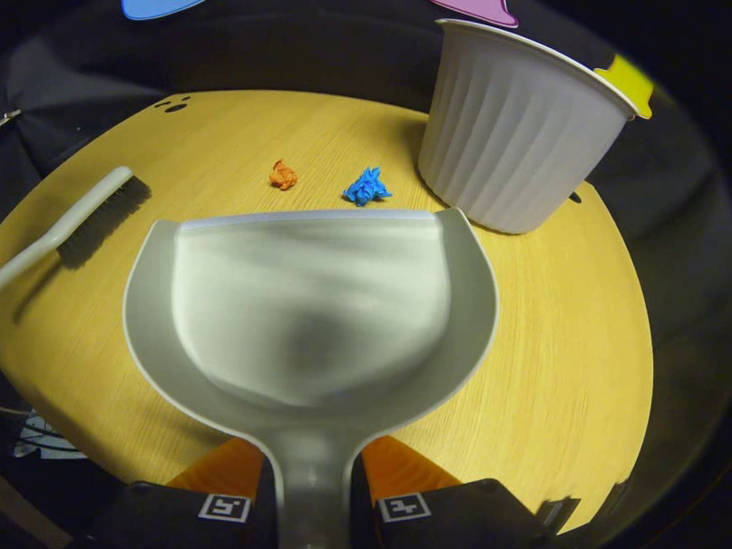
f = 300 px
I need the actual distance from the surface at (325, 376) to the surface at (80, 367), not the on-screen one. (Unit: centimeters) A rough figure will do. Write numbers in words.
Twenty-three centimetres
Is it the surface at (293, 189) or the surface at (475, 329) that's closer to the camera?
The surface at (475, 329)
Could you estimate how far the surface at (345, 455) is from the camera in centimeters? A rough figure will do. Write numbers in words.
Nine centimetres
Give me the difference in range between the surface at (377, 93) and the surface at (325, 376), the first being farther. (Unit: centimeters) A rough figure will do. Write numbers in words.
Thirty-five centimetres
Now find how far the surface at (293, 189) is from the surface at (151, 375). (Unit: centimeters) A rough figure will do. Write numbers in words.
Twenty-seven centimetres
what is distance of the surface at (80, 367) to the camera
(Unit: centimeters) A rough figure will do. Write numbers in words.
Fifteen centimetres
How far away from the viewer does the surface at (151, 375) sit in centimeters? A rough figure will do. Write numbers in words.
Ten centimetres
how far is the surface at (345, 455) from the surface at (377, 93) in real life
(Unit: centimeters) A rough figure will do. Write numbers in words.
Sixty-six centimetres
